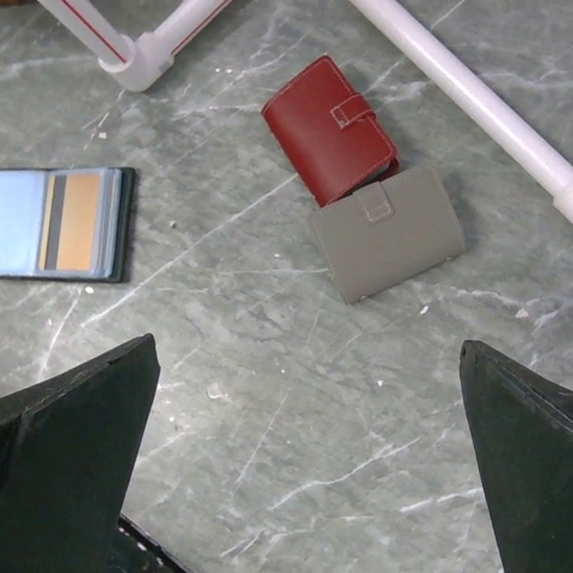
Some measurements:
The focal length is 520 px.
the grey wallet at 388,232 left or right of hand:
Right
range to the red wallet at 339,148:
16.0 inches
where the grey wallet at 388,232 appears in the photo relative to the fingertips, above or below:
Above
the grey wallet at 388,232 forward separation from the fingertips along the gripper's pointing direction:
7.9 inches
